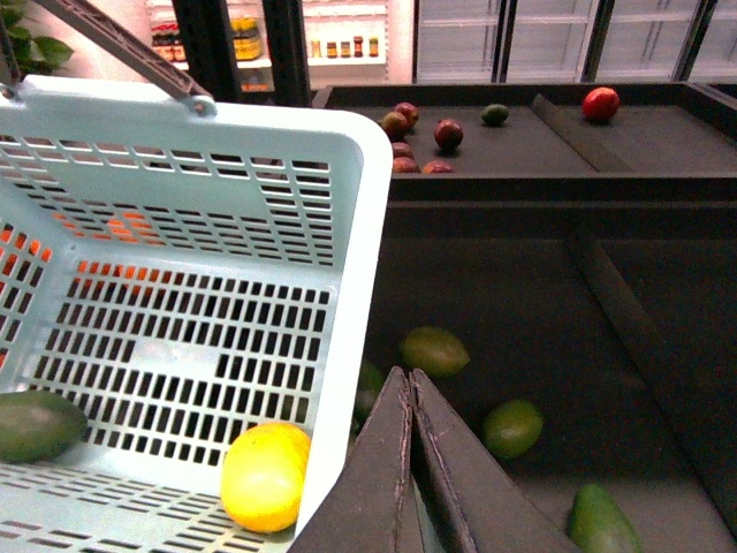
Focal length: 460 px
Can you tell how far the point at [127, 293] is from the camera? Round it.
46 centimetres, roughly.
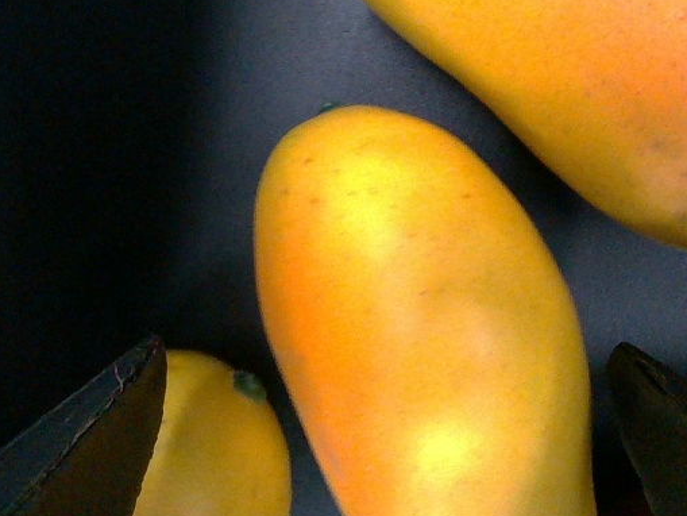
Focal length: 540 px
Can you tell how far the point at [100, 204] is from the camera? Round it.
14 centimetres, roughly.
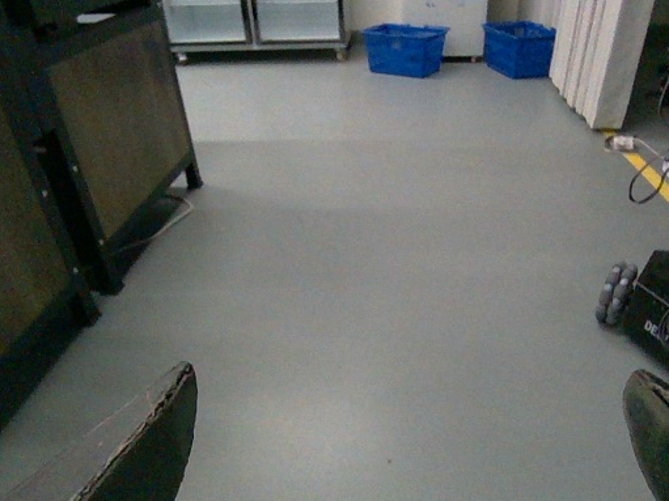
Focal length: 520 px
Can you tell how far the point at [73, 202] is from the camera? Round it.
118 centimetres, roughly.
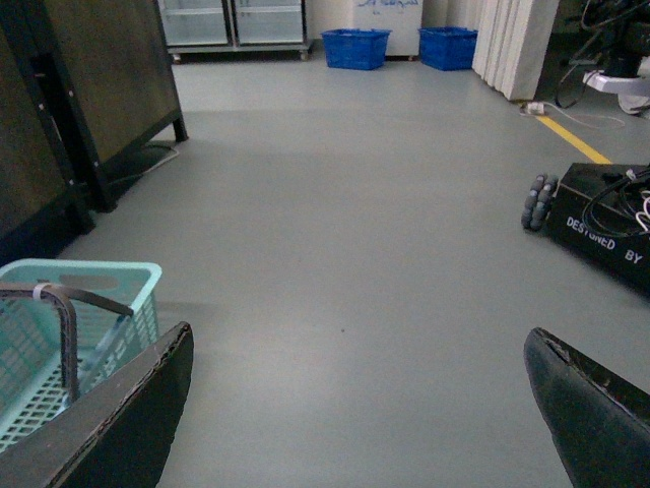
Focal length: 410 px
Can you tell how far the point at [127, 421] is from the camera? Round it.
7 centimetres, roughly.
